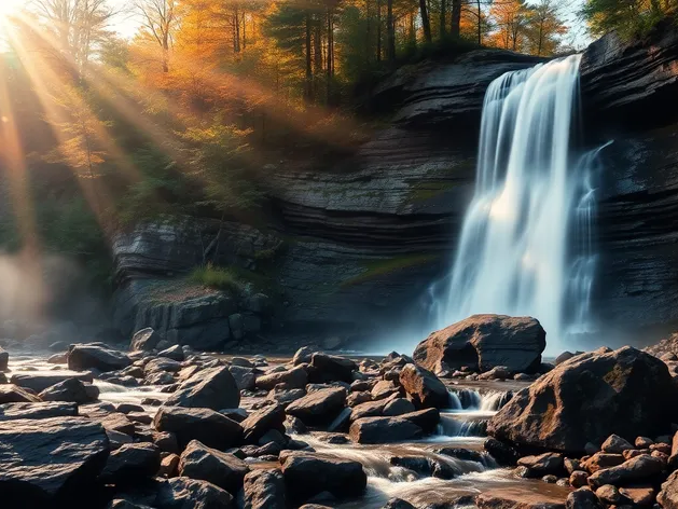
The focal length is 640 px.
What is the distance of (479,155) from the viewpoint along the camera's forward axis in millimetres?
27043

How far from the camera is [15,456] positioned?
5462 mm

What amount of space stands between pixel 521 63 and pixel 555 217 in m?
8.95

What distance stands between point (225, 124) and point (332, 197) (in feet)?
25.4

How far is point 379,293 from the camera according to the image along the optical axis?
1009 inches

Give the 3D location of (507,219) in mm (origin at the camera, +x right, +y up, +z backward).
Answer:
(6433, 1338, -24335)

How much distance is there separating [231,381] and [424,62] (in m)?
24.3

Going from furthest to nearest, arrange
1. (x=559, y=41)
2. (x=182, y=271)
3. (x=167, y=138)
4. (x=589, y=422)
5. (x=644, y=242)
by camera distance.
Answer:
(x=559, y=41), (x=167, y=138), (x=182, y=271), (x=644, y=242), (x=589, y=422)

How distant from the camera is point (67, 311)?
29122 mm

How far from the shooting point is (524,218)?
23846mm

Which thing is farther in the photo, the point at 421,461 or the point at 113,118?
the point at 113,118

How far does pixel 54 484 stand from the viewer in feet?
17.1

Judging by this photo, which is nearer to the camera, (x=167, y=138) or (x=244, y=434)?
(x=244, y=434)

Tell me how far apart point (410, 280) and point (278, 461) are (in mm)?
18798

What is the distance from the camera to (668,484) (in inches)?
225

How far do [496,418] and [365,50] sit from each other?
27644 mm

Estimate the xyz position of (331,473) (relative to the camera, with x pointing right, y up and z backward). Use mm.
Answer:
(-74, -2222, -6515)

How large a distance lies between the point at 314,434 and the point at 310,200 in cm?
2112

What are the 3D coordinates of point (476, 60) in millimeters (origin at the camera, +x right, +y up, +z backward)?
(6284, 8802, -29016)

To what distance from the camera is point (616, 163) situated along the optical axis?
23.4m

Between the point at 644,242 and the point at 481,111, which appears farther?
the point at 481,111

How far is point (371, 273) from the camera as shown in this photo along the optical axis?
26.3m

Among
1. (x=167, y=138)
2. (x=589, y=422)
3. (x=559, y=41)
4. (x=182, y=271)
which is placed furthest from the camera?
(x=559, y=41)
